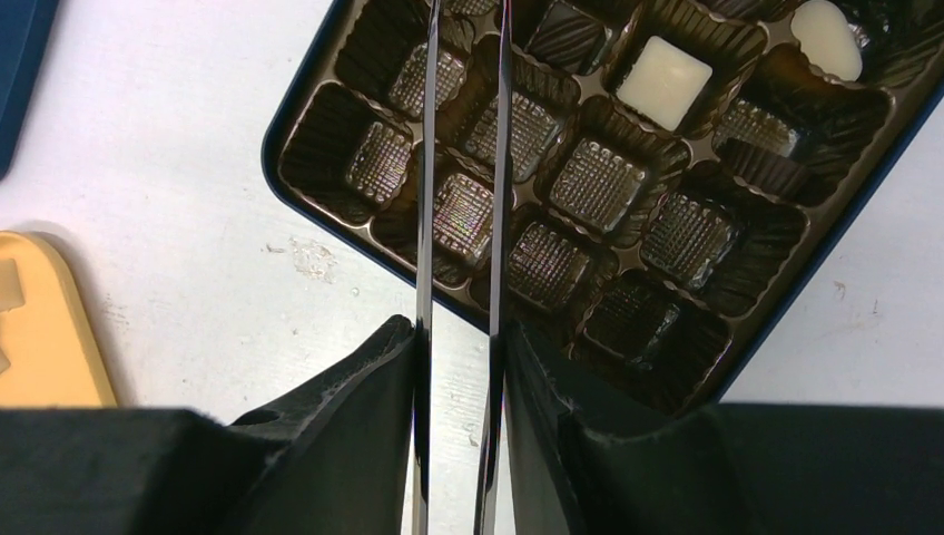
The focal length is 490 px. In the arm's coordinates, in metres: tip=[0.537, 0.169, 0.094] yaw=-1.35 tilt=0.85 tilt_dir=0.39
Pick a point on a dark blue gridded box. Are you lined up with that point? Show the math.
Dark blue gridded box: pixel (679, 225)
Where the gripper would land if lowered straight down: (470, 316)
Offset right in the image: about 0.080 m
Offset up in the image: about 0.034 m
Image right, in the arm's axes = (cos(yaw), sin(yaw)) = (cos(-1.35), sin(-1.35)) = (0.219, -0.976)
Image up, in the arm's axes = (-sin(yaw), cos(yaw)) = (0.976, 0.219)
Move = offset right * image right + offset up * image up = 0.080 * (0.219, -0.976) + 0.034 * (0.976, 0.219) = (0.051, -0.071) m
Goal = tip + move = (0.537, 0.169) + (0.051, -0.071) = (0.588, 0.098) m
Length of the move = sqrt(0.051^2 + (-0.071)^2) = 0.087 m
Lined up (within 0.02 m)? 0.087 >= 0.02, so no
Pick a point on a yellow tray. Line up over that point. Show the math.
Yellow tray: pixel (53, 376)
Where the gripper would land if lowered straight down: (470, 316)
Offset right in the image: about -0.246 m
Offset up in the image: about -0.048 m
Image right, in the arm's axes = (cos(yaw), sin(yaw)) = (cos(-1.35), sin(-1.35)) = (0.219, -0.976)
Image up, in the arm's axes = (-sin(yaw), cos(yaw)) = (0.976, 0.219)
Move = offset right * image right + offset up * image up = -0.246 * (0.219, -0.976) + (-0.048) * (0.976, 0.219) = (-0.101, 0.230) m
Goal = tip + move = (0.537, 0.169) + (-0.101, 0.230) = (0.436, 0.399) m
Length of the move = sqrt((-0.101)^2 + 0.230^2) = 0.251 m
Lined up already (within 0.02 m)? 0.251 >= 0.02, so no
